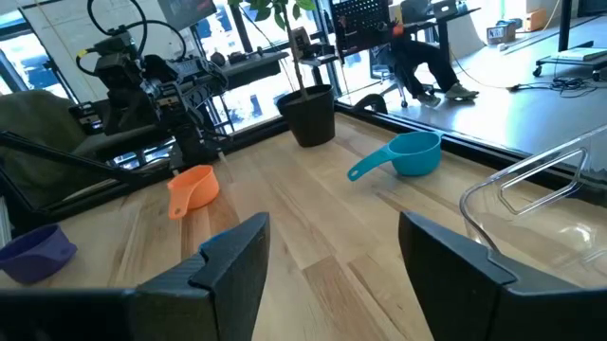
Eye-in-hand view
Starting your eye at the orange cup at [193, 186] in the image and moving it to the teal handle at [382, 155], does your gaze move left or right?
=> right
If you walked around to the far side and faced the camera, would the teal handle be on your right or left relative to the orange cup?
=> left
